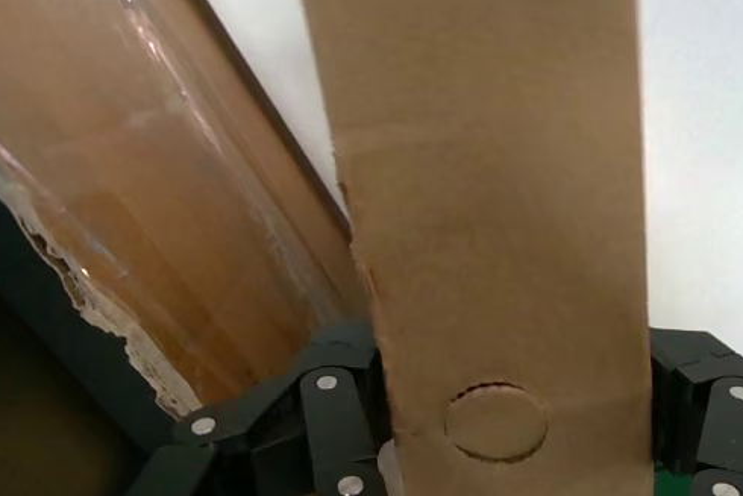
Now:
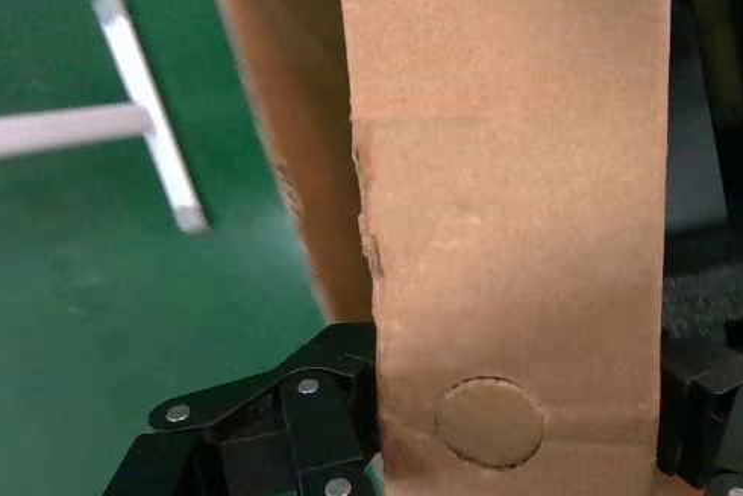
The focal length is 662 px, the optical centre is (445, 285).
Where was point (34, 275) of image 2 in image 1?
out of view
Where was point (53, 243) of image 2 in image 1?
out of view
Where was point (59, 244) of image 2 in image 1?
out of view
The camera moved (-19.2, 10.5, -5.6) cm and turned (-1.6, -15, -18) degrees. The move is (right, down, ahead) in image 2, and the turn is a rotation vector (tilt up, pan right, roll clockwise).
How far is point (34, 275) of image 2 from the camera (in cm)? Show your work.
In image 1: out of view, so can't triangulate
Depth by eye: about 172.2 cm
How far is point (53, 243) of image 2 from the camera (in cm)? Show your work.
In image 1: out of view, so can't triangulate
Depth by eye: about 166.3 cm
